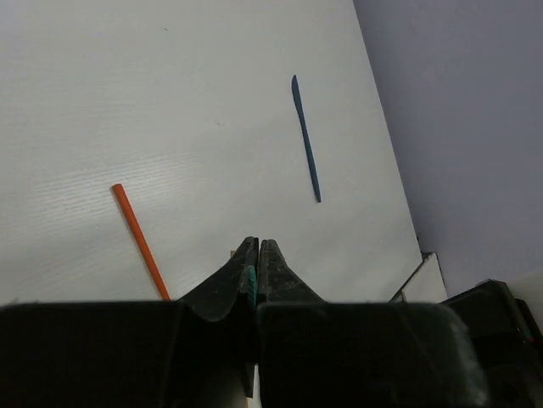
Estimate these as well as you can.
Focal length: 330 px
Q: How far are point 136,221 and point 326,124 from each other in millimeters? Roughly is fine. Digits only.
A: 338
Q: Using depth, how far is point 274,87 from point 107,54 in millimeters? Roughly is fine. Digits only.
A: 215
Q: distance camera point 107,54
(in millimeters) Roughly is fine. Digits only.
A: 290
Q: Is it point 13,273 or point 326,124 that's farther from the camera?
A: point 326,124
Q: What is the distance between the camera and point 35,150 in millimeters? Roughly is fine. Digits only.
A: 242
